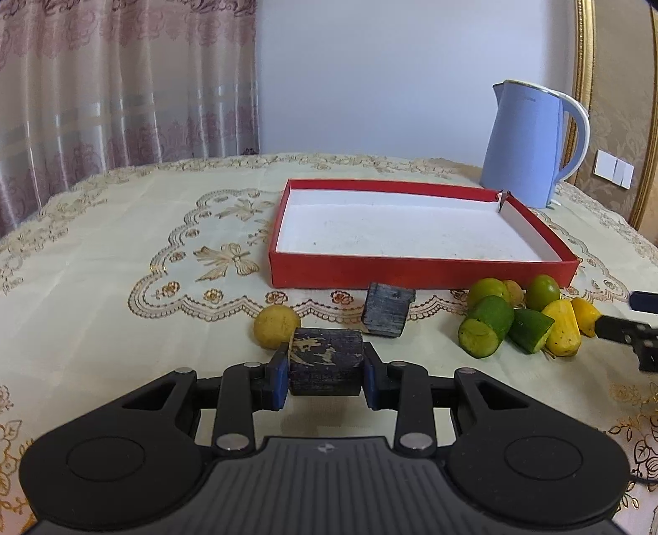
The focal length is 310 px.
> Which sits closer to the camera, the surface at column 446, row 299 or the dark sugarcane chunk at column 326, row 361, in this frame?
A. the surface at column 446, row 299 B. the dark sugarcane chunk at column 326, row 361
B.
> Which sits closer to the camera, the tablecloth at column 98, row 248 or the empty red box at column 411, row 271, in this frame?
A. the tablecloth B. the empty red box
B.
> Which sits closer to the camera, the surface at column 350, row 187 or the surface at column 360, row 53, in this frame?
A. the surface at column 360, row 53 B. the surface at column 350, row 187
B.
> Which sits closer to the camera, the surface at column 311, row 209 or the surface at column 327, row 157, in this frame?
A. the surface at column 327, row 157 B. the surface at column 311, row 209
B.
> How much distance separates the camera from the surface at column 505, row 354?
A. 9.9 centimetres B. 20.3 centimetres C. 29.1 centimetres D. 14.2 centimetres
B.
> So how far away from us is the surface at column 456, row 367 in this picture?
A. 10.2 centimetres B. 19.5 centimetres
B.
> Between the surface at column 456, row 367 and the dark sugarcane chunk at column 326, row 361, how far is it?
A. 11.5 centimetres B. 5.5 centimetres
A.
